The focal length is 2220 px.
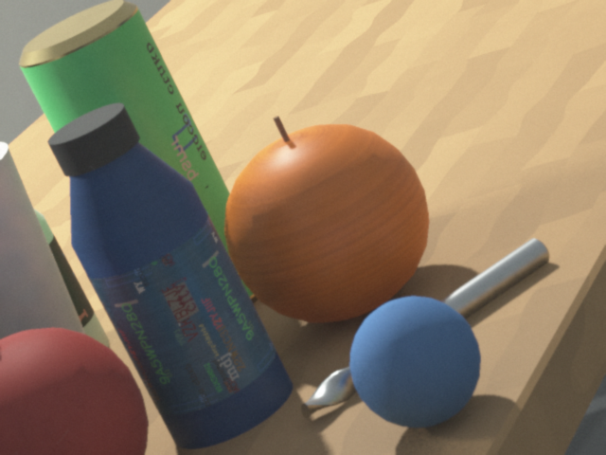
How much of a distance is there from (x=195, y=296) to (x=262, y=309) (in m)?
0.128

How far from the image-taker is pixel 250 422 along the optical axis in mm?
794

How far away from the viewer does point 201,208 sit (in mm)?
788

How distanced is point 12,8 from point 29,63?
352.0 centimetres

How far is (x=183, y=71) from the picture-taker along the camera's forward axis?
53.90 inches

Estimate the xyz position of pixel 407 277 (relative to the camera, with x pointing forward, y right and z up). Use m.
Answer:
(0.836, 0.039, -0.019)

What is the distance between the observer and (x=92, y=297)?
40.35 inches

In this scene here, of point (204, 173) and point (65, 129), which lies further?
point (204, 173)

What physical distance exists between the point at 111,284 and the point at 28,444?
0.067 m

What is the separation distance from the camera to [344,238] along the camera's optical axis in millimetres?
810

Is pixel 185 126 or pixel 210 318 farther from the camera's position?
pixel 185 126

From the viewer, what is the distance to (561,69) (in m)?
1.023

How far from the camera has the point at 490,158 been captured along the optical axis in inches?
37.46

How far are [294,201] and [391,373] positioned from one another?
4.91 inches

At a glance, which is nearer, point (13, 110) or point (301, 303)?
point (301, 303)

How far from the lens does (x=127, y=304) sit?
780mm

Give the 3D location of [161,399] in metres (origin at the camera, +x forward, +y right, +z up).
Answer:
(0.797, -0.051, -0.062)

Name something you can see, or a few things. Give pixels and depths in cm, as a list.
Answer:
- bottle (167,283): 77.5 cm
